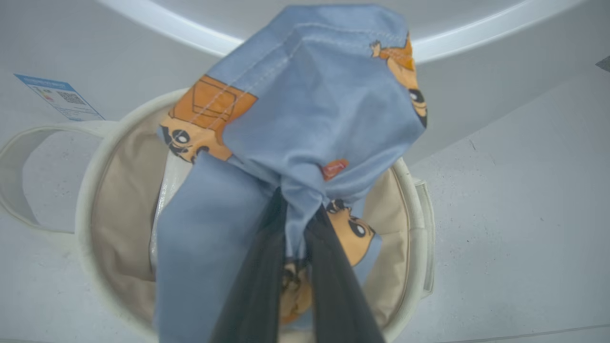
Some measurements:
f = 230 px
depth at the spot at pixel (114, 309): 6.8 in
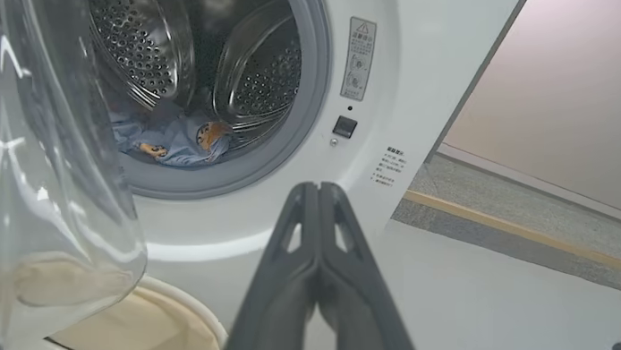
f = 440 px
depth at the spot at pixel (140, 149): 21.3 in
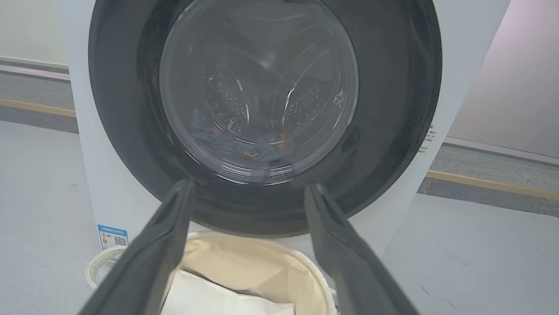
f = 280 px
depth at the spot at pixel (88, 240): 27.1 in
